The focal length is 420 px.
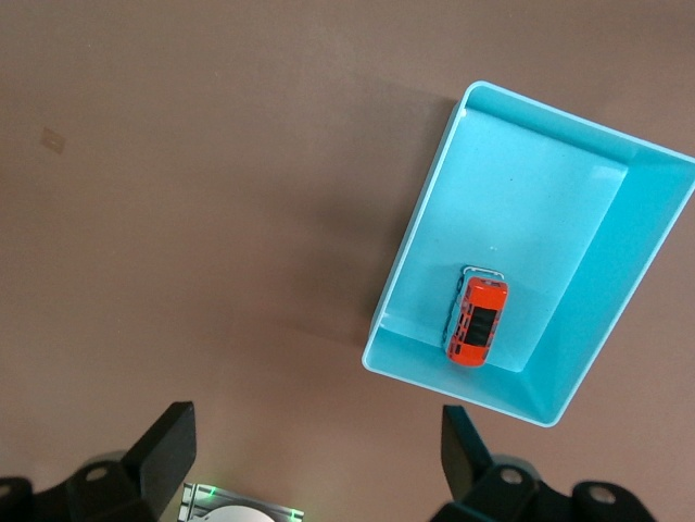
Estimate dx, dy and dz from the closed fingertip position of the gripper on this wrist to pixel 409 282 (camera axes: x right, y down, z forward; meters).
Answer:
(0.088, -0.035, 0.381)

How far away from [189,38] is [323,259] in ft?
0.986

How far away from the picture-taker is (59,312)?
0.589 metres

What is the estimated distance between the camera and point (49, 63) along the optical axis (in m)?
0.494

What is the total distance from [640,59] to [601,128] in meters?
0.138

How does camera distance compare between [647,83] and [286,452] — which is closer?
[647,83]

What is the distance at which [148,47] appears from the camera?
48.2 centimetres

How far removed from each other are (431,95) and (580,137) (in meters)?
0.172

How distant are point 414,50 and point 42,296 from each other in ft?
1.932

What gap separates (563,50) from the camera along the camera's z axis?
46.0 centimetres

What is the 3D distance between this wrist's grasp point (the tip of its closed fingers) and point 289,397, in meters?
0.470

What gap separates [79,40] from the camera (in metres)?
0.485

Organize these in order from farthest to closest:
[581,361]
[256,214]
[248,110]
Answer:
[256,214], [248,110], [581,361]

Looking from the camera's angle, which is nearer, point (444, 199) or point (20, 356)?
point (444, 199)

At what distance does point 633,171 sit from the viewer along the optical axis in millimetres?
474

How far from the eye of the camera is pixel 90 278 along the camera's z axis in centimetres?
57.1

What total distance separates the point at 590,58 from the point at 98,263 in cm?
65.6

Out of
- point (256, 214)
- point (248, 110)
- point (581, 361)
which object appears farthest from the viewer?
point (256, 214)

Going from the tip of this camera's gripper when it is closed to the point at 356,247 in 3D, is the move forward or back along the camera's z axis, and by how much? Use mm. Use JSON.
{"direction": "forward", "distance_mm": 373}

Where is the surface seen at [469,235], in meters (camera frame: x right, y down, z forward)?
(0.149, -0.034, 0.523)

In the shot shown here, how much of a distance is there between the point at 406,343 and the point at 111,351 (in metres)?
0.423

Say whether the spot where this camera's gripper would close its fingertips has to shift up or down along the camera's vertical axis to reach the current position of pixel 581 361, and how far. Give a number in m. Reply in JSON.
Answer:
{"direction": "down", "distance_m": 0.050}

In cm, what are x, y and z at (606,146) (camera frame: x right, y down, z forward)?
(27.9, -12.7, 45.4)

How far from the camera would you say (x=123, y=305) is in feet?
1.902

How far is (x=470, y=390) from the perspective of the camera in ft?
1.608

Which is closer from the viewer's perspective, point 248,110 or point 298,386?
point 248,110

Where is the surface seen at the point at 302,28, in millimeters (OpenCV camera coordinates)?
(-54, -262, 468)
